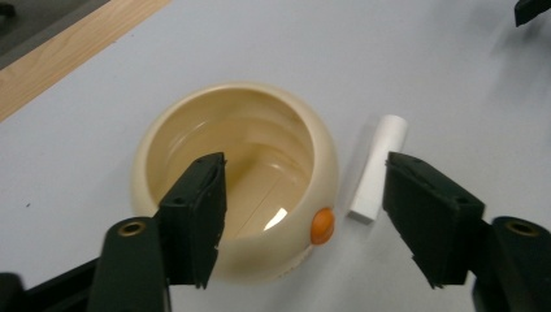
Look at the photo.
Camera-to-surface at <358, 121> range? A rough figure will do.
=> Approx. 26 centimetres.
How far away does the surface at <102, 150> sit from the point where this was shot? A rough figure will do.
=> Approx. 25 centimetres.
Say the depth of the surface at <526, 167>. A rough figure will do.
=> Approx. 23 centimetres.
